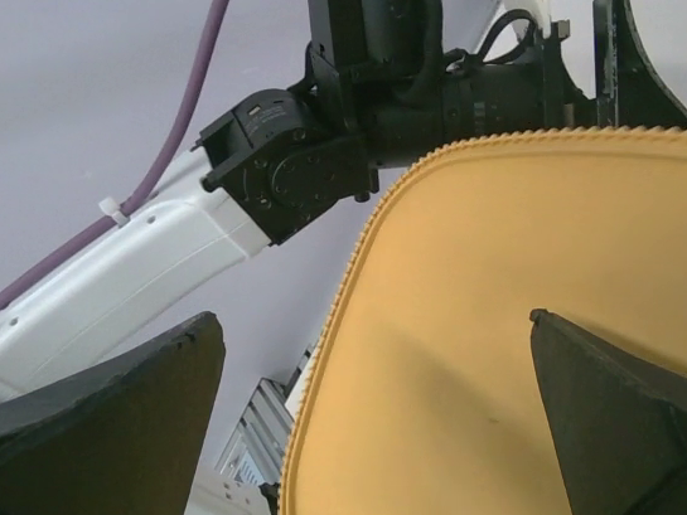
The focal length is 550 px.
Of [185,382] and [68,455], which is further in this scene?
[185,382]

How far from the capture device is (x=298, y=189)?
0.994 feet

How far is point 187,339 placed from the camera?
0.13m

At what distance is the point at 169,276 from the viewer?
313 mm

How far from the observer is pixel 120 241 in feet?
1.00

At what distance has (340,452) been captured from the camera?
20.7 cm

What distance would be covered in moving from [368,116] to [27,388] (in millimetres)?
248

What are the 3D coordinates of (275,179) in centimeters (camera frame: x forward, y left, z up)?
(29.7, 3.6, 4.2)

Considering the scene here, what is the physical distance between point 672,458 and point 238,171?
254mm

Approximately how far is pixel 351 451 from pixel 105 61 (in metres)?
0.57

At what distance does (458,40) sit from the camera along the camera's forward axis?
811 millimetres

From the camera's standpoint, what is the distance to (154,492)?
108 millimetres

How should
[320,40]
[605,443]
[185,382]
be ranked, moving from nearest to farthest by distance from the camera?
1. [605,443]
2. [185,382]
3. [320,40]

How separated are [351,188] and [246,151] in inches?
2.42

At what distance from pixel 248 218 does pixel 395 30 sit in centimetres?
12.7

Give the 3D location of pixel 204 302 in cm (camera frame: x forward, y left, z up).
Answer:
(78.7, 19.5, -6.4)

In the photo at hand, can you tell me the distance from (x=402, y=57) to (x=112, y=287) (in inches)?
7.88

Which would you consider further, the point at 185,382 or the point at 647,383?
the point at 185,382

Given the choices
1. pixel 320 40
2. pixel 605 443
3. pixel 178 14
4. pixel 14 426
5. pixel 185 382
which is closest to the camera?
pixel 14 426

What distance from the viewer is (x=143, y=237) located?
0.30 metres

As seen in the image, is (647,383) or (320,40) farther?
(320,40)

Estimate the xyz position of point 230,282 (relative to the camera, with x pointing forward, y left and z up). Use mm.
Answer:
(795, 161, -36)

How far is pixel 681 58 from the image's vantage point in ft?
1.61
